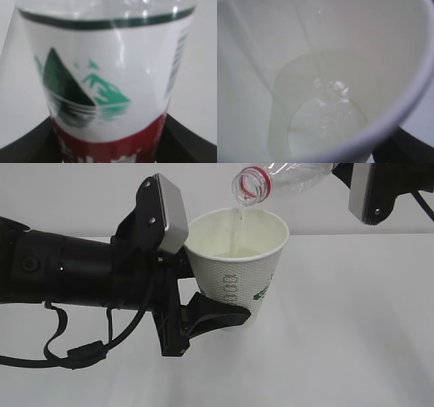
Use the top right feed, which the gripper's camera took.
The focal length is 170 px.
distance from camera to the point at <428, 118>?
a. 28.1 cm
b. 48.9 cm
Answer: a. 28.1 cm
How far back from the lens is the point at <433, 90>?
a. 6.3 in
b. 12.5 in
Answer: b. 12.5 in
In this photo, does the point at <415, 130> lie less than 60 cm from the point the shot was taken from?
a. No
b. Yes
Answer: b. Yes
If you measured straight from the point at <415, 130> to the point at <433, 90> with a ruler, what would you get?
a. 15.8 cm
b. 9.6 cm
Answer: b. 9.6 cm
